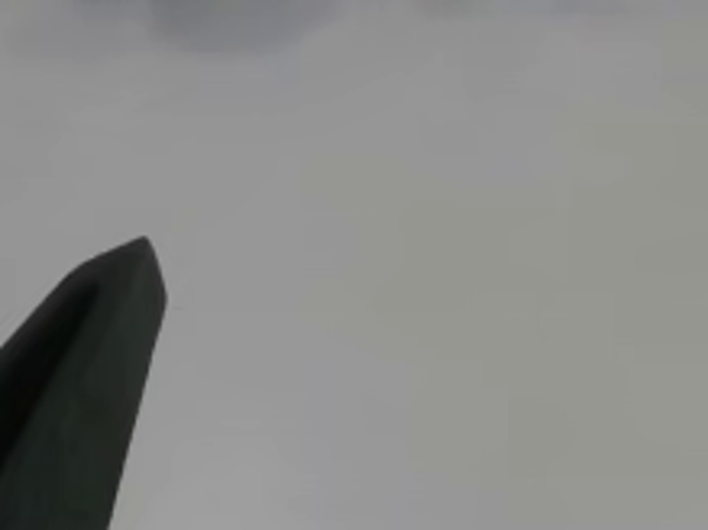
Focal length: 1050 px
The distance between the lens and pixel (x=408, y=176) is 39 cm.
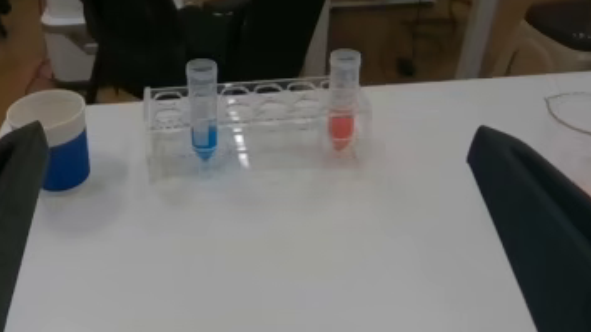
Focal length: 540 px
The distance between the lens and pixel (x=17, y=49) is 244 cm.
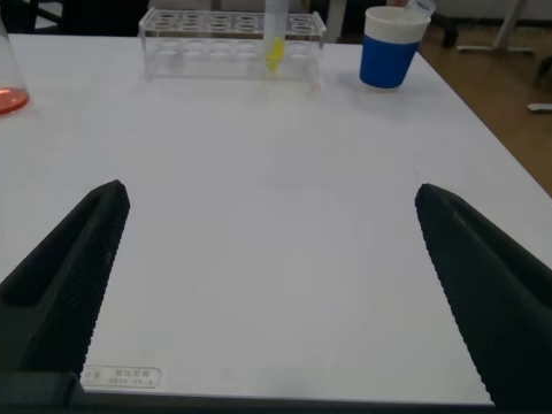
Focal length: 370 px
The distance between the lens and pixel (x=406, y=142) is 43 cm.
